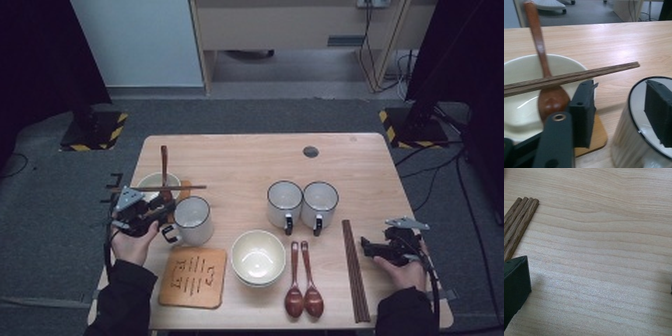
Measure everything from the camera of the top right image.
- Checking: how far is the brown spoon at (554, 101) from my camera right now?
(a) 349mm
(b) 54mm
(c) 100mm
(d) 187mm
- d
- Out of point (631, 38) and point (611, 91), which one is the farther away?
(a) point (611, 91)
(b) point (631, 38)
- b
- please estimate depth for point (646, 150)
(a) 64mm
(b) 90mm
- b
- Which one is less deep in the scene, point (670, 139) or point (518, 103)?
(a) point (518, 103)
(b) point (670, 139)
- b
- What's the distance to point (576, 122) from the camera position?
(a) 151mm
(b) 77mm
- b
- Range to point (511, 159)?
(a) 60mm
(b) 12mm
(c) 27mm
(d) 131mm
- a
